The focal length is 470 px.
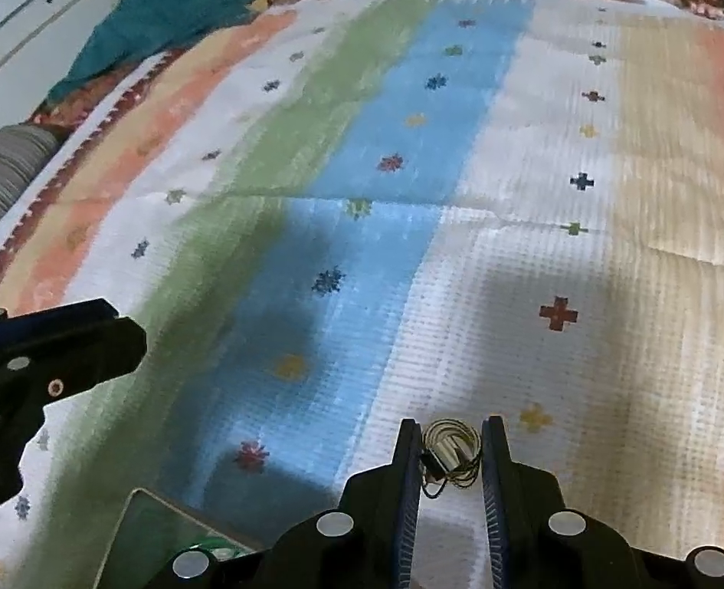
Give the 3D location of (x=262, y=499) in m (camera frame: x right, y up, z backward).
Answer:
(-0.057, -0.106, -0.231)

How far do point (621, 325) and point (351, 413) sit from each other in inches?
5.96

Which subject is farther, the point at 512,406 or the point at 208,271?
the point at 208,271

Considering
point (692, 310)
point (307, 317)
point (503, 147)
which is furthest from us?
point (503, 147)

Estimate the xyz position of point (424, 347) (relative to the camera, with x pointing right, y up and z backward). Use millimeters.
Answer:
(33, -28, -250)

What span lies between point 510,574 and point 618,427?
16.3 cm

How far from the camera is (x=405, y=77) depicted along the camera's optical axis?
1.387 feet

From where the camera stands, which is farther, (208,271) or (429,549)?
(208,271)

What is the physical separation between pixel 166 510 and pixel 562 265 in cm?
23.9

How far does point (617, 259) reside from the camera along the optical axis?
242 mm

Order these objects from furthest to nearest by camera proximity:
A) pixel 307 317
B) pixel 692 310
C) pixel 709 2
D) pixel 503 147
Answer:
pixel 709 2, pixel 503 147, pixel 307 317, pixel 692 310

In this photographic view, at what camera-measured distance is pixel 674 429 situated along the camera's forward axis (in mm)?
184

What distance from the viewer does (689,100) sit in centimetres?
31.2

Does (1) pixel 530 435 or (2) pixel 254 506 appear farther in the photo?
(2) pixel 254 506

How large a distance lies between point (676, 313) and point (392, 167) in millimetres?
224

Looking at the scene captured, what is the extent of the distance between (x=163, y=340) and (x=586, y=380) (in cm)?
27.0

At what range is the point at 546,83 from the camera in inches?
14.31

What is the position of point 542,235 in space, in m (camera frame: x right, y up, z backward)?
(0.107, 0.037, -0.266)

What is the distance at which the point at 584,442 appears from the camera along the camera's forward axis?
0.196 m

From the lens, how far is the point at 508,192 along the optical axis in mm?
298

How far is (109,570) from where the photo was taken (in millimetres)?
160

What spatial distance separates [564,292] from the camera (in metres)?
0.240

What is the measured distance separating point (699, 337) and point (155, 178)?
0.477m
